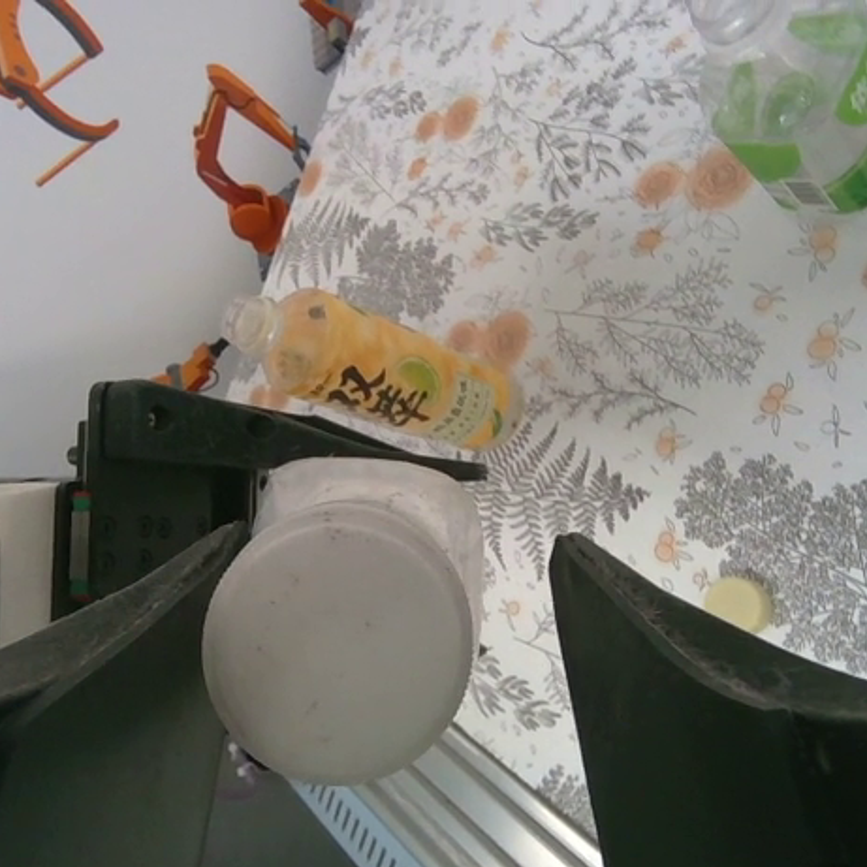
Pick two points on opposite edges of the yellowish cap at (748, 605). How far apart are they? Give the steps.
Physical size ≈ 3.0 cm
Edges: (712, 587), (769, 616)
Size in the image = √((769 − 712)² + (616 − 587)²) = 64 px
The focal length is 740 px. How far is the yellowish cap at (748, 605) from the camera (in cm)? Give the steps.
Distance from the camera = focal length × physical size / size in the image = 740 × 3.0 / 64 = 34.7 cm
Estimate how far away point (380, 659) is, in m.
0.102
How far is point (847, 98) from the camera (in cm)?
29.9
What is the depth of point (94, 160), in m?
0.726
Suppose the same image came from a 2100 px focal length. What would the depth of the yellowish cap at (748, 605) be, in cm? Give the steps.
Distance from the camera = focal length × physical size / size in the image = 2100 × 3.0 / 64 = 98.4 cm
